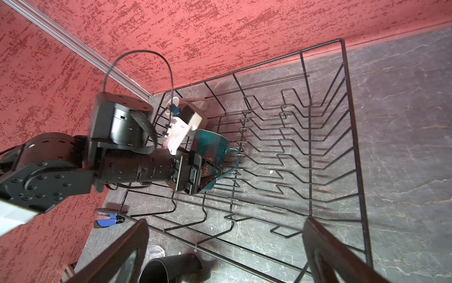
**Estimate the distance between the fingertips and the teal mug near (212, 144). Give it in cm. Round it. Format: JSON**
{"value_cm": 23}

